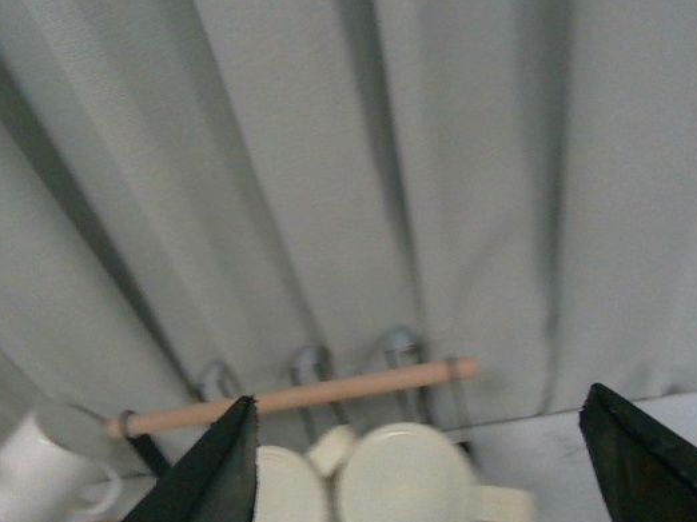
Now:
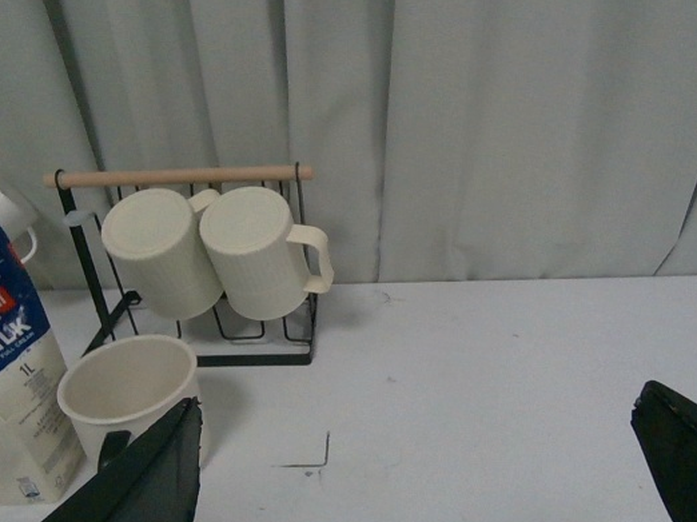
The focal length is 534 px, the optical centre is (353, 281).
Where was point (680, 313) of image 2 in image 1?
out of view
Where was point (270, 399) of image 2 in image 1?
out of view
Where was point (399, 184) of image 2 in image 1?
[579, 320]
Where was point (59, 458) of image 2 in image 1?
out of view
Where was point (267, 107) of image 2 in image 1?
[385, 271]
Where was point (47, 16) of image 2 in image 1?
[60, 215]
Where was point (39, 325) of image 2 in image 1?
out of view
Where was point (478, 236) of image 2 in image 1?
[689, 351]
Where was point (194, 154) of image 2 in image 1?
[289, 335]
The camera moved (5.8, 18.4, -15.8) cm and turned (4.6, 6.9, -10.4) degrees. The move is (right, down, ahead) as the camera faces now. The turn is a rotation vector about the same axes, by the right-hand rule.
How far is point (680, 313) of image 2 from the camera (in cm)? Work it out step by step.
Same point in image 1: out of view, so can't triangulate
Depth ≈ 58.0 cm
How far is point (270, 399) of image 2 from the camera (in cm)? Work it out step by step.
Same point in image 1: out of view, so can't triangulate
Depth ≈ 47.6 cm
